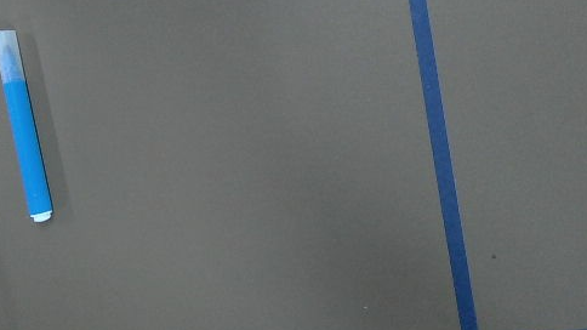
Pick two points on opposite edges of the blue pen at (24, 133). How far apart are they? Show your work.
Physical span ≈ 13.3 cm
Opposite edges: (4, 31), (42, 221)
Span in the image = √((42 - 4)² + (221 - 31)²) = 194 px
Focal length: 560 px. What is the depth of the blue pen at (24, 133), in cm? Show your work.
Depth = focal length × physical span / span in the image = 560 × 13.3 / 194 = 38.4 cm
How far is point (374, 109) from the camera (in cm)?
35.0
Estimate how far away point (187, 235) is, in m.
0.381
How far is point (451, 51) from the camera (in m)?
0.339
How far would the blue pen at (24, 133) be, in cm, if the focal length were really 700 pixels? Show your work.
Depth = focal length × physical span / span in the image = 700 × 13.3 / 194 = 48.0 cm
